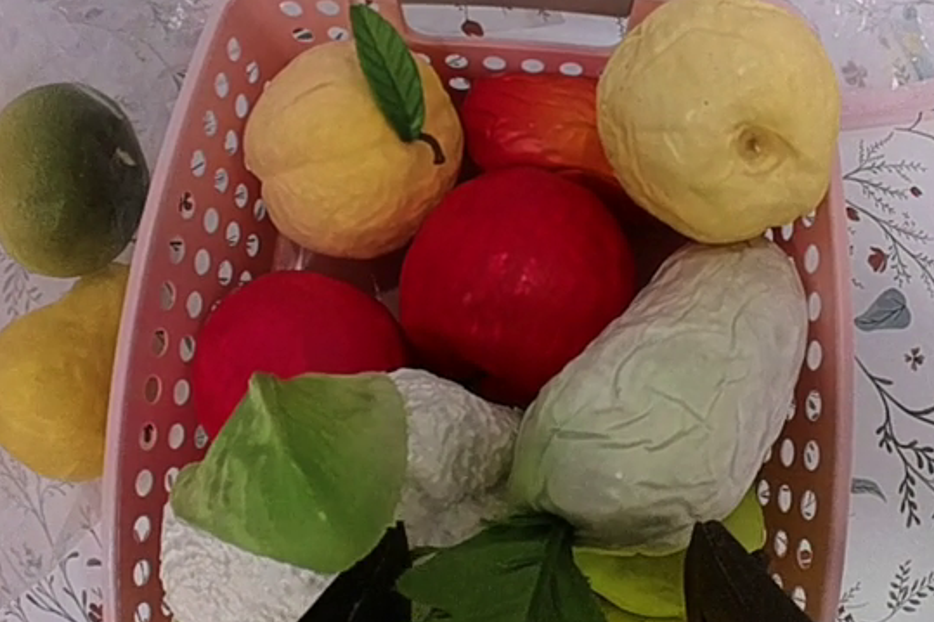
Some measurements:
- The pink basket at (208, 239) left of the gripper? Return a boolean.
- true
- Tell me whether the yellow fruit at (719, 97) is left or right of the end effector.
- right
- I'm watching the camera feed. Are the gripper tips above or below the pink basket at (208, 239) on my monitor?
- below
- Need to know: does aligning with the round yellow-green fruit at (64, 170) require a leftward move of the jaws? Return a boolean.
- true
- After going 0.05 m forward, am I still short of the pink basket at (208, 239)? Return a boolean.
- true
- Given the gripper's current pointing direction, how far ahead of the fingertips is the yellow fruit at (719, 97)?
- about 0.067 m
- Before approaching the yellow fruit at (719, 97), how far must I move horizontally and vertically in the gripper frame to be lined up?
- right: 0.040 m; up: 0.064 m
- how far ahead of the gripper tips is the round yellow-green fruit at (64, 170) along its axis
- about 0.090 m
